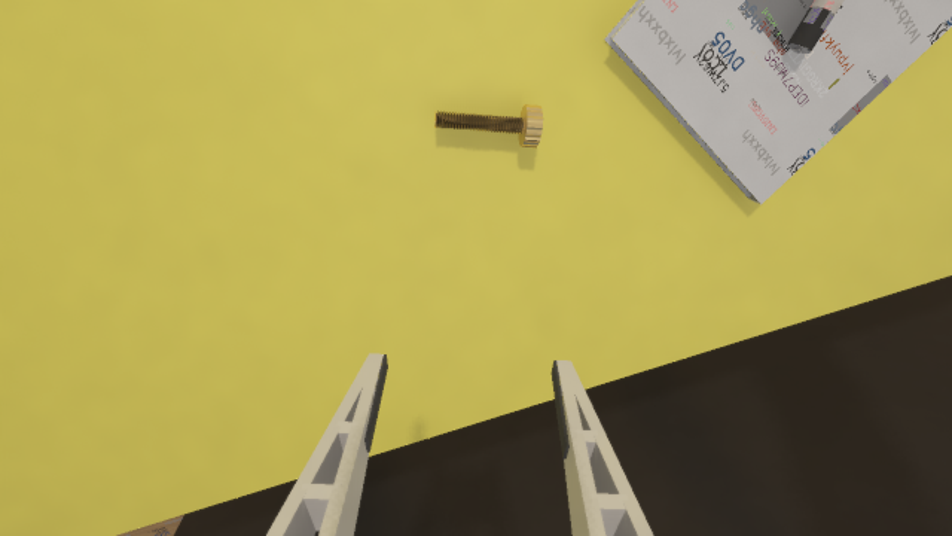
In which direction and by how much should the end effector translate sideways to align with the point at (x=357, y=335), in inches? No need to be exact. Left by 3 inches.
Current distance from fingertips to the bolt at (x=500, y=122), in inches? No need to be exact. 5 inches.
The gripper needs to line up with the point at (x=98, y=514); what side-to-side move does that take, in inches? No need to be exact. Left by 10 inches.
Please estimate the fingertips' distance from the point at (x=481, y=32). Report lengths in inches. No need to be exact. 6 inches.
